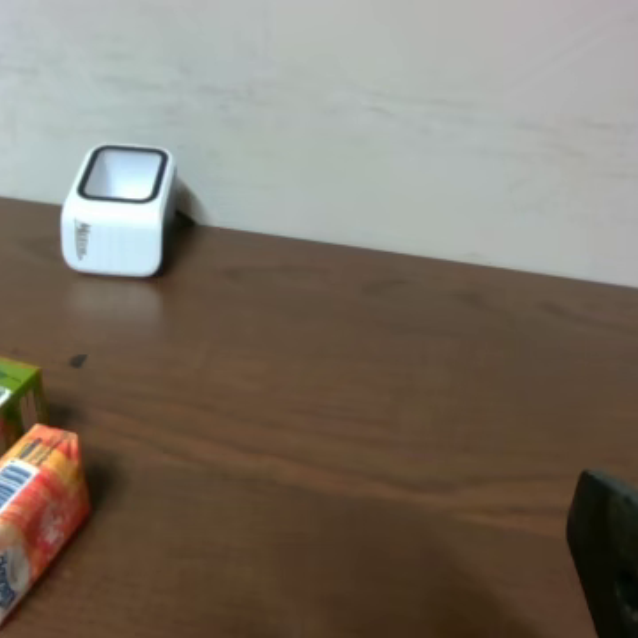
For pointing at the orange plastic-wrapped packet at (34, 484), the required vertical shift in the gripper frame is down.
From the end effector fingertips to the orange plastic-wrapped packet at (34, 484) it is 181 millimeters.
